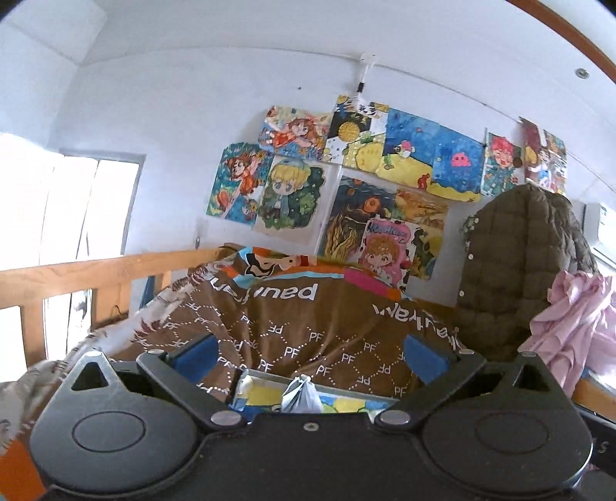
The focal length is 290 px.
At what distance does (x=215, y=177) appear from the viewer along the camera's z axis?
1298 mm

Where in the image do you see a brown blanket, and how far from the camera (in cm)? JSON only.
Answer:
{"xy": [308, 332], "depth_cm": 72.0}

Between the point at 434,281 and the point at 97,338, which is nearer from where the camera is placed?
the point at 97,338

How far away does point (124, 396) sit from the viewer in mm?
59

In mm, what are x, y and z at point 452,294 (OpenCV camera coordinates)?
(663, 134, 1251)

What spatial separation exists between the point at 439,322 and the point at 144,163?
1.615m

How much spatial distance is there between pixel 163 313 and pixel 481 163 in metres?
1.471

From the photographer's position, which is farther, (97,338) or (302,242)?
(302,242)

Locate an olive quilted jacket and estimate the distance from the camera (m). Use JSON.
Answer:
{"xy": [516, 270], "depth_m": 0.788}

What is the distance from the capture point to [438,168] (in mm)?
1212

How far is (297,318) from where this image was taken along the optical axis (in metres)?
0.754

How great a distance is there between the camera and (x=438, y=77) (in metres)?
1.172

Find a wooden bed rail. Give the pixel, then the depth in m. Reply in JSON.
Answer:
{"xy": [96, 274], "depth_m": 0.443}

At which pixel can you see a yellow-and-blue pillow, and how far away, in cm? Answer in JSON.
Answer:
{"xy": [270, 397], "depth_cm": 53.0}

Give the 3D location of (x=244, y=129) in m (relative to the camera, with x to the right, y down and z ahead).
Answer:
(-0.330, -0.669, 1.272)

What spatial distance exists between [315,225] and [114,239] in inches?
45.78

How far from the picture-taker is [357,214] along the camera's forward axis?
4.128 feet

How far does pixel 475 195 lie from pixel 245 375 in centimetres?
125.7

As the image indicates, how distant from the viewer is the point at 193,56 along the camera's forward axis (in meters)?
1.267

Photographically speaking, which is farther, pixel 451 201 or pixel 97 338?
pixel 451 201

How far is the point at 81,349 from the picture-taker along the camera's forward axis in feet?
1.062
